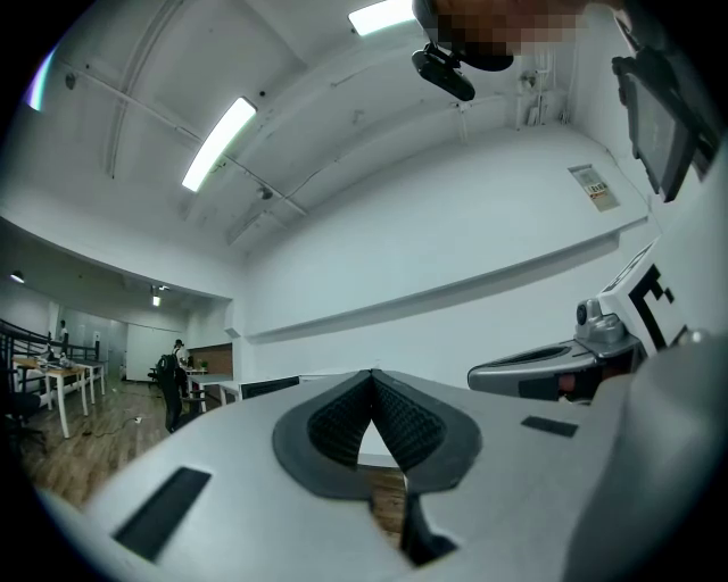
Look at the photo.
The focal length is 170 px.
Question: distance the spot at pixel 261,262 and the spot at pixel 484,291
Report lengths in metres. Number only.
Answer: 3.07

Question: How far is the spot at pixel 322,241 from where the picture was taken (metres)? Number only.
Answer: 1.98

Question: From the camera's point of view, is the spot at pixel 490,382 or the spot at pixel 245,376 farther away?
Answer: spot at pixel 245,376

